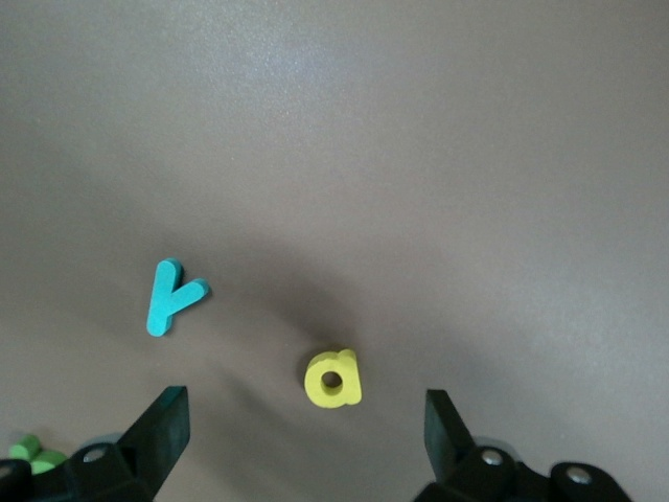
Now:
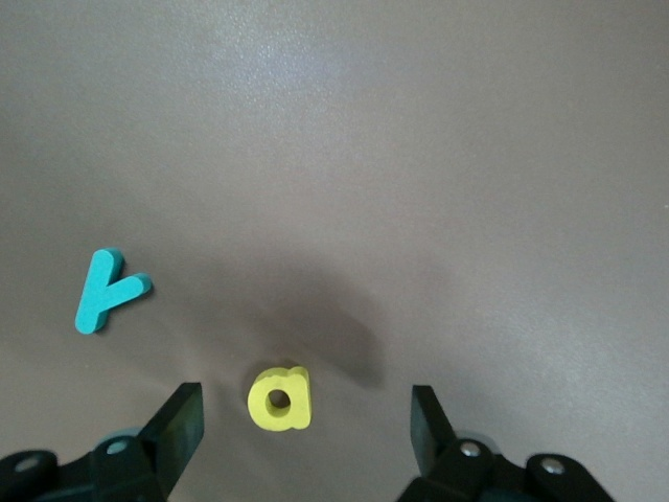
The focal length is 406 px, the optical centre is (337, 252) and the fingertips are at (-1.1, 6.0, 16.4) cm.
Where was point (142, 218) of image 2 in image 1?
[195, 229]
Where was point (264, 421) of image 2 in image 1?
[321, 400]
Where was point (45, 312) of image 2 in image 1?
[118, 320]
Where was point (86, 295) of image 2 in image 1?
[154, 302]
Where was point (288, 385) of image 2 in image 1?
[339, 366]
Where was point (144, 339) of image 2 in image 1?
[207, 337]
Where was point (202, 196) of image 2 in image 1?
[247, 204]
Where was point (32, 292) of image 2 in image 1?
[106, 303]
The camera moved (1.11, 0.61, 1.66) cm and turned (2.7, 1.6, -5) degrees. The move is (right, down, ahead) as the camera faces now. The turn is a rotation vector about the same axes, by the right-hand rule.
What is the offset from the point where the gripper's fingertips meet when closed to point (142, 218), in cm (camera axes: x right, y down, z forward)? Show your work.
Same point in image 1: (195, 229)
Lens distortion: small
Corrected for the turn = (195, 229) rotated by (-2.7, -1.6, 5) degrees = (184, 235)
Parallax in x = 184 - 142 = 42 px
Pixels from centre = 184 - 337 = -153 px
Depth = (focal length · move right - pixels from centre · move ahead) / parallax = (406 · 1.11 - (-153) · 1.66) / 42 = (450.66 - (-253.98)) / 42 = 704.64 / 42 = 16.8 cm
Right of the camera = (x - centre x) · depth / focal length = (142 - 337) · 16.8 / 406 = -8.1 cm
Down from the camera = (y - centre y) · depth / focal length = (218 - 252) · 16.8 / 406 = -1.4 cm
Offset = (right, down, depth) - fingertips = (-8.1, -1.4, 16.8) - (-1.1, 6.0, 16.4) = (-7.0, -7.4, 0.4) cm
Between the fingers? no
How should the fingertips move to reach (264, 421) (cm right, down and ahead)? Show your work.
Same point in image 1: (321, 400)
Lens distortion: small
Corrected for the turn = (321, 400) rotated by (-2.7, -1.6, 5) degrees = (295, 420)
Parallax in x = 295 - 264 = 31 px
Pixels from centre = 295 - 337 = -42 px
Depth = (focal length · move right - pixels from centre · move ahead) / parallax = (406 · 1.11 - (-42) · 1.66) / 31 = (450.66 - (-69.72)) / 31 = 520.38 / 31 = 16.8 cm
Right of the camera = (x - centre x) · depth / focal length = (264 - 337) · 16.8 / 406 = -3.0 cm
Down from the camera = (y - centre y) · depth / focal length = (421 - 252) · 16.8 / 406 = 7.0 cm
Offset = (right, down, depth) - fingertips = (-3.0, 7.0, 16.8) - (-1.1, 6.0, 16.4) = (-1.9, 1.0, 0.4) cm
Between the fingers? maybe
